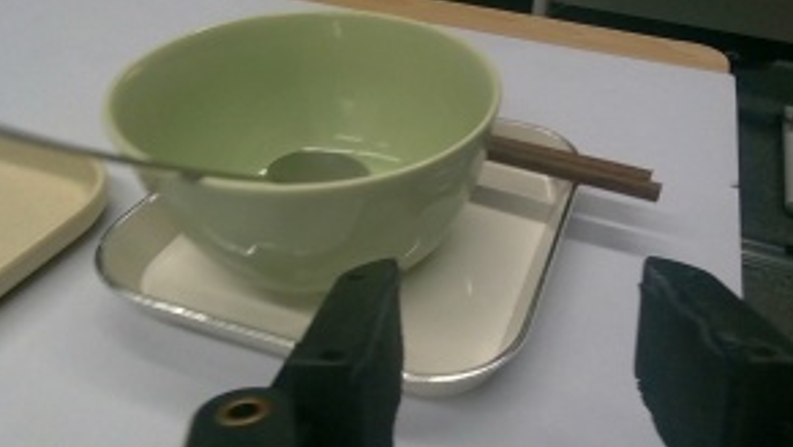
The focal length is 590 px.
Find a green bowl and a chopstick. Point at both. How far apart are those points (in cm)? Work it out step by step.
Green bowl: pixel (358, 94), depth ≈ 24.6 cm
Chopstick: pixel (625, 178), depth ≈ 23.3 cm
Gap in the image plane ≈ 11.4 cm
Depth gap = 24.6 - 23.3 = 1.3 cm
Straight-line distance = √(gap in the image plane² + depth gap²) = √(11.4² + 1.3²) = 11.5 cm
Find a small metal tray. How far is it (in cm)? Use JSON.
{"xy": [472, 287], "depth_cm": 22.0}
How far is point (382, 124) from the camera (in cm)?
24.8
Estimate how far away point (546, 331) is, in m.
0.210
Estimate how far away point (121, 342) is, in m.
0.196
